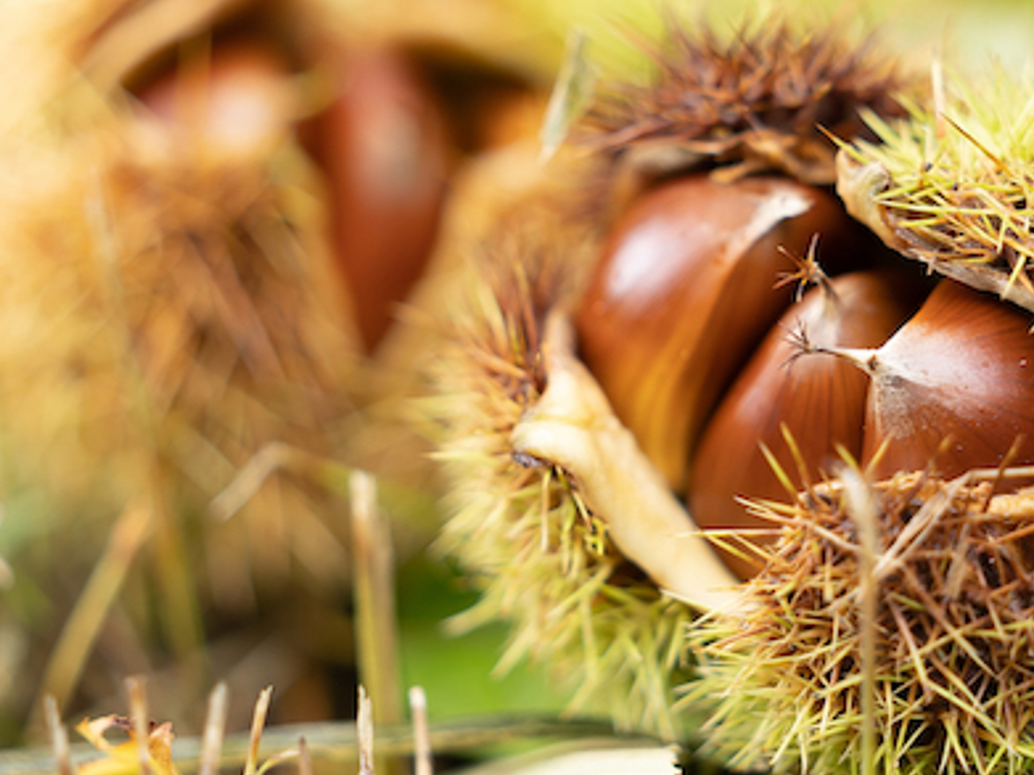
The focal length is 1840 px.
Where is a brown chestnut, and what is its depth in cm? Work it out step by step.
Position in the image: (696, 297)
Edges: (617, 411), (778, 178)
Apparent size = sqrt((778 - 617)^2 + (411 - 178)^2) = 283 px
Real size ≈ 2.4 cm
Depth = focal length * real size / apparent size = 1840 * 2.4 / 283 = 15.6 cm
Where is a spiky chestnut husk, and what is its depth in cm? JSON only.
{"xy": [1032, 252], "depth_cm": 14.1}
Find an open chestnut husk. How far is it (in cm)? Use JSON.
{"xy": [884, 421], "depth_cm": 14.3}
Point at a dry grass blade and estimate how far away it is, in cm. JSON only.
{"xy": [38, 768], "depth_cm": 15.7}
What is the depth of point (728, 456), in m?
0.15
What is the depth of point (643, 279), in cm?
15.9
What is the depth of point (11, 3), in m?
0.23
